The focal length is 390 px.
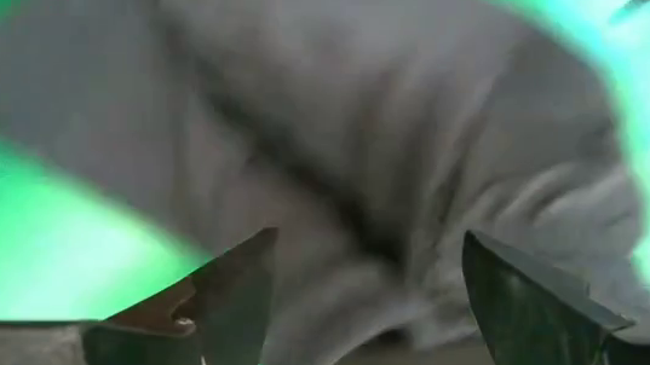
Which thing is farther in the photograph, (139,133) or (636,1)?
(636,1)

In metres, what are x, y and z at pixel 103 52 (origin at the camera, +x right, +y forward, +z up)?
(-0.105, 0.184, 0.062)

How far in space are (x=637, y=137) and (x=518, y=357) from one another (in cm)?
30.8

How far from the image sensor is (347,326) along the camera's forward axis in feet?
0.60

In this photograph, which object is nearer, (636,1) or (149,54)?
(149,54)

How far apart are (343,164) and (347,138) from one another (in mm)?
15

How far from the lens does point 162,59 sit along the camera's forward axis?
0.19 metres

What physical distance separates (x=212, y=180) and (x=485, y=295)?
0.450 ft

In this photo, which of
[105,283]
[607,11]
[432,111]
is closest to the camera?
[105,283]

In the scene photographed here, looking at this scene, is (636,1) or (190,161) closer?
(190,161)

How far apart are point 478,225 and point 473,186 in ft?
0.07

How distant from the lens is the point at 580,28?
31.6 cm

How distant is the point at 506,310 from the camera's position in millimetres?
81

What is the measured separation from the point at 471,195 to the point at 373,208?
0.06 metres

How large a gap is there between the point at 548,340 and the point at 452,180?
0.16 m

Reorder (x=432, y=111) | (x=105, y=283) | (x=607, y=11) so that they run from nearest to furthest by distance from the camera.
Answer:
(x=105, y=283), (x=432, y=111), (x=607, y=11)

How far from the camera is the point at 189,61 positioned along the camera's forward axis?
0.20 m

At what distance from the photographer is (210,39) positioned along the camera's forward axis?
0.664 feet

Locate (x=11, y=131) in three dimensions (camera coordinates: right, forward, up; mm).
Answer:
(-131, 161, 21)

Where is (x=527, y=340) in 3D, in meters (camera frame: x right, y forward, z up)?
(0.038, 0.074, -0.030)

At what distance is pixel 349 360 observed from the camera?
0.18m

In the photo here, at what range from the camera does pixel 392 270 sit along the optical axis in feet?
0.67

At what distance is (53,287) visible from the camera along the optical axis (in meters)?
0.15
